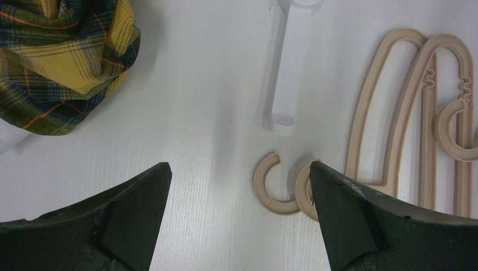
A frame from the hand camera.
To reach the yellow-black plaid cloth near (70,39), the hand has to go left.
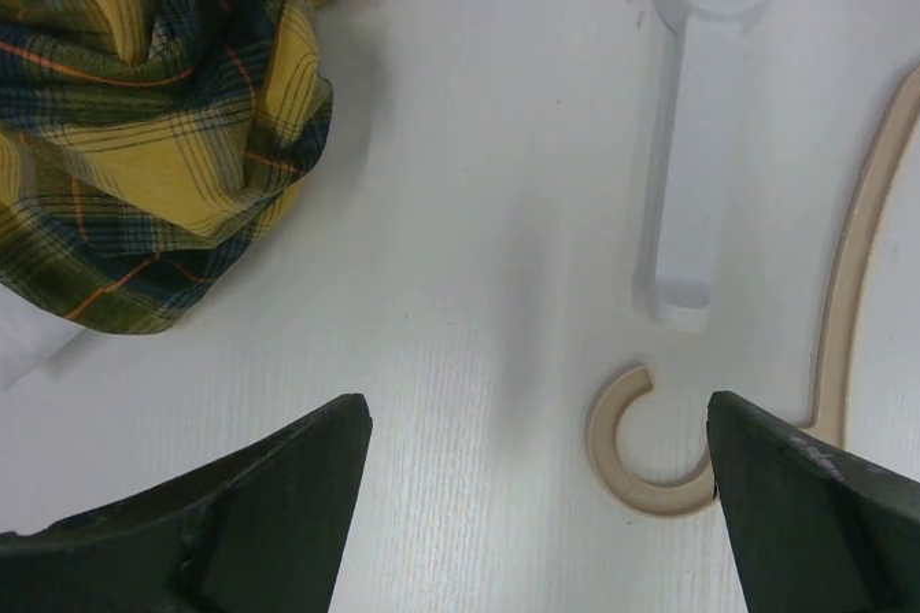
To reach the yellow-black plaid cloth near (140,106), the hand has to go left.
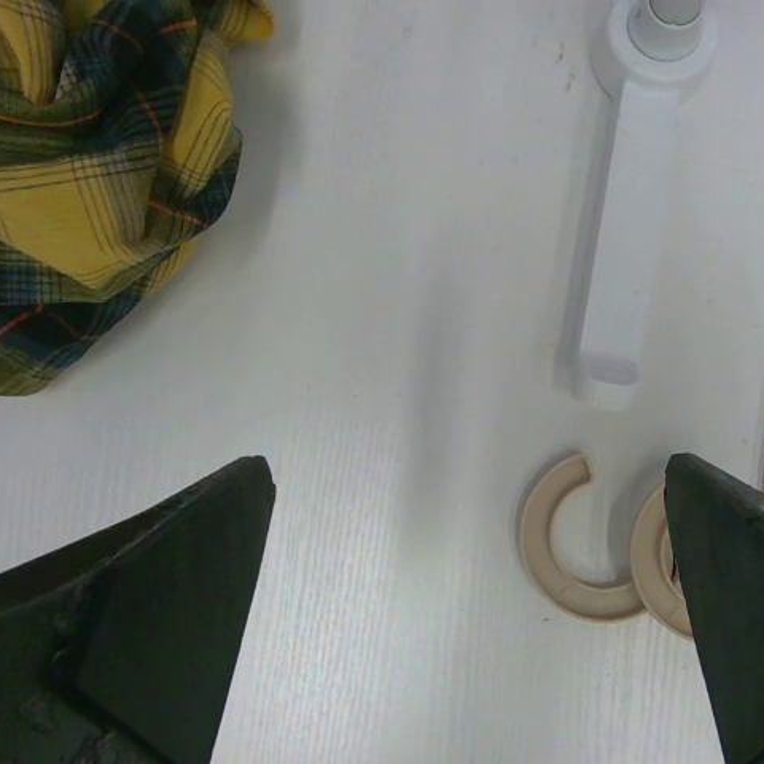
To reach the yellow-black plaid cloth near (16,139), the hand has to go left.
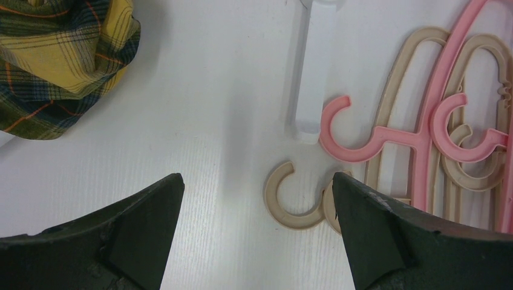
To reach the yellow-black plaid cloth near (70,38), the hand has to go left.
